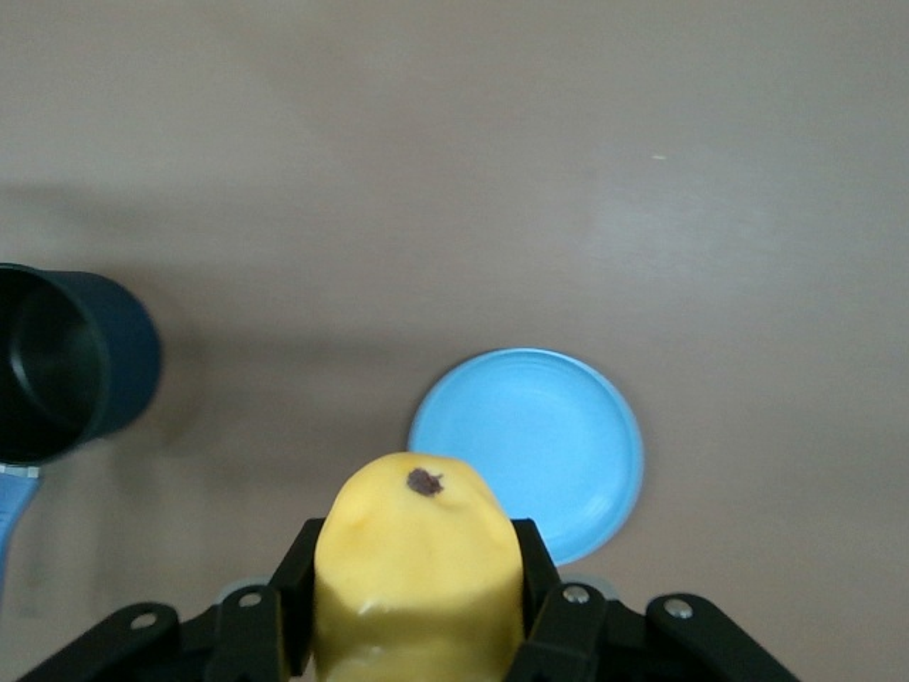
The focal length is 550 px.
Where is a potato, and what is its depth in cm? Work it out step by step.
Location: (412, 570)
Opposite edges: (314, 567), (523, 567)
Span in the image = 523 - 314 = 209 px
Physical span: about 4.9 cm
Depth = focal length * physical span / span in the image = 550 * 4.9 / 209 = 12.9 cm
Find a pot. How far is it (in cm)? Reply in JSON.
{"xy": [64, 363], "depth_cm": 53.5}
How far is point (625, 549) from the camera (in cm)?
49.3
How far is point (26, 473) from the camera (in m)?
0.476
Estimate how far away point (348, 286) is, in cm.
49.5
